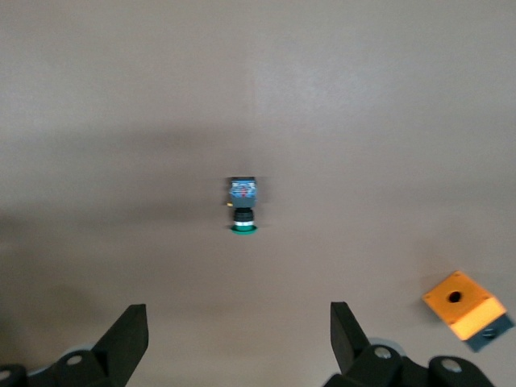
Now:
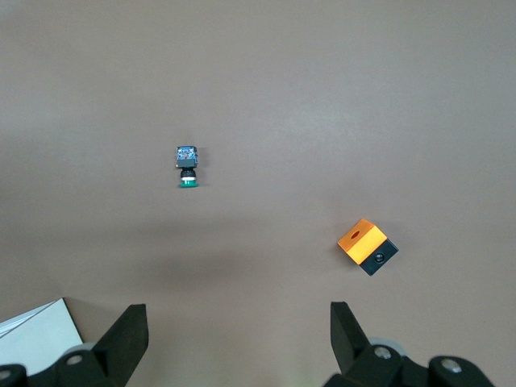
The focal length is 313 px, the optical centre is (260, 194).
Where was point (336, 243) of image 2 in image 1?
[421, 298]
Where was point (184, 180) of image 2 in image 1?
[239, 225]
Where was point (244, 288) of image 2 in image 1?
[303, 345]
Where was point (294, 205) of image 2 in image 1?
[376, 254]
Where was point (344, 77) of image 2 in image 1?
[469, 89]
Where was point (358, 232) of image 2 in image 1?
[459, 295]
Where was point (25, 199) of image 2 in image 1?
[12, 237]
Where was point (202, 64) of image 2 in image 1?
[270, 57]
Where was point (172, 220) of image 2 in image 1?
[216, 268]
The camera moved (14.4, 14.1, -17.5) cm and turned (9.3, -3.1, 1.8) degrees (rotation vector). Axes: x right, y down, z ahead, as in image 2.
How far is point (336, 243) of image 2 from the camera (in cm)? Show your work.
Match in image 1: (421, 298)
Lens distortion: small
Corrected for the turn = (421, 298) rotated by (-9.3, 3.1, -1.8) degrees = (460, 357)
Parallax in x = 460 - 336 = 124 px
Pixels from centre = 460 - 260 = 200 px
Depth = (focal length × move right - pixels from centre × move ahead) / parallax = (313 × 14.4 - 200 × (-17.5)) / 124 = (4507.2 - (-3500)) / 124 = 8007.2 / 124 = 64.6 cm
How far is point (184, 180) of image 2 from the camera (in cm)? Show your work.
Match in image 1: (239, 225)
Lens distortion: small
Corrected for the turn = (239, 225) rotated by (-9.3, 3.1, -1.8) degrees = (257, 278)
Parallax in y = 278 - 180 = 98 px
Pixels from centre = 278 - 194 = 84 px
Depth = (focal length × move down - pixels from centre × move ahead) / parallax = (313 × 14.1 - 84 × (-17.5)) / 98 = (4413.3 - (-1470)) / 98 = 5883.3 / 98 = 60.0 cm
